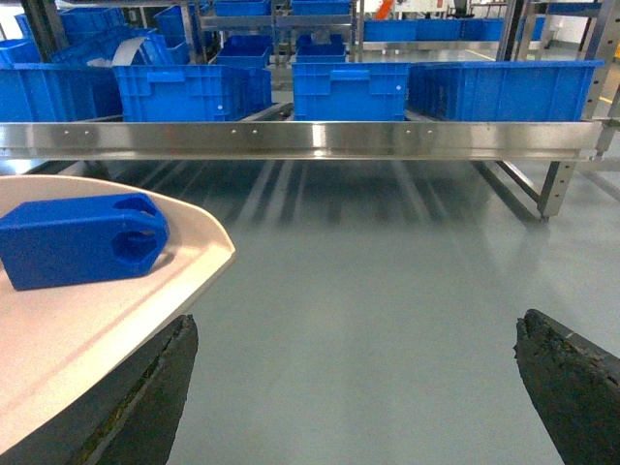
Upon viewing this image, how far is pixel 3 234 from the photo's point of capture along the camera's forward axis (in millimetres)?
231

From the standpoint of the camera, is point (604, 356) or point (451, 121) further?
point (451, 121)

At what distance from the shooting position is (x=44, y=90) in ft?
3.41

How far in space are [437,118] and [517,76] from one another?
301 millimetres

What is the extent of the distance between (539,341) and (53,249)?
26.3 centimetres

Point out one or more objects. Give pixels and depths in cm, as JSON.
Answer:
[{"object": "tray", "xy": [97, 309], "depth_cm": 23.6}]

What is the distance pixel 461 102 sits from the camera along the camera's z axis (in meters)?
1.03

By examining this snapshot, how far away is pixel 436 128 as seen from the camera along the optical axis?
40.61 inches

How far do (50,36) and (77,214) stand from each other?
6.119ft

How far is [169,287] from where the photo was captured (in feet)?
0.83

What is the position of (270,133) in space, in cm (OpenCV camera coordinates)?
(-12.6, -28.8, 105.1)

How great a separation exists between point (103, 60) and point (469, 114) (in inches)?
53.44

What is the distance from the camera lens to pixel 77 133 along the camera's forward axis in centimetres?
106.1

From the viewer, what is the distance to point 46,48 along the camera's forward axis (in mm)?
1615

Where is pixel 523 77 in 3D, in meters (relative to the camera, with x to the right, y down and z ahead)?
(0.536, -0.421, 1.003)

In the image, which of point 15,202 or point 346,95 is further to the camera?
point 346,95

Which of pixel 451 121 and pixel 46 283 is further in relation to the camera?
pixel 451 121

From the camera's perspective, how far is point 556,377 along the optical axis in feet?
0.27
